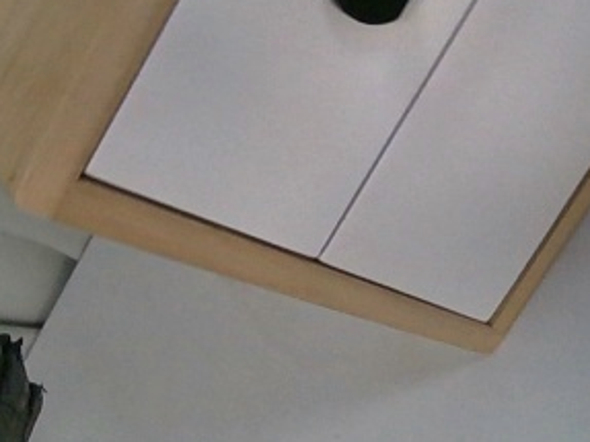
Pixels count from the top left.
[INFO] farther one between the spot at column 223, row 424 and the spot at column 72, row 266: the spot at column 72, row 266
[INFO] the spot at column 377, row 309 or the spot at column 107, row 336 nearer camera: the spot at column 377, row 309
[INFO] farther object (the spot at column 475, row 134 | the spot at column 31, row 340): the spot at column 31, row 340
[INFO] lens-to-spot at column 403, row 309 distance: 27.8 centimeters
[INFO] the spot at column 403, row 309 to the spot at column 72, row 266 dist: 35.1 centimeters
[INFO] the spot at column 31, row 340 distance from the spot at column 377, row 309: 37.8 centimeters
